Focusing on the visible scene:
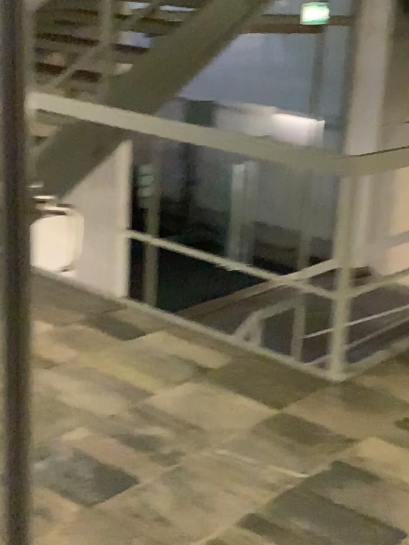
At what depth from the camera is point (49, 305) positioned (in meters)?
4.23

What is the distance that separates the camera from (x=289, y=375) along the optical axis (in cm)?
371

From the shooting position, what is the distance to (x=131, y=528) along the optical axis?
2.63m

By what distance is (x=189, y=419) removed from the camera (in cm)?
329

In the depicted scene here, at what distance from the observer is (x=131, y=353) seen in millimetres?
3786

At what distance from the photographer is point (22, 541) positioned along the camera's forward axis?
1913mm

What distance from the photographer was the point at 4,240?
1515 millimetres

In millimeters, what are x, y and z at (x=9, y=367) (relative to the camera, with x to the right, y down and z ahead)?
(-331, 162, 1629)

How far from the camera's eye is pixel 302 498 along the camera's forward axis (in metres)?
2.82

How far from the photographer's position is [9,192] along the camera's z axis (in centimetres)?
148
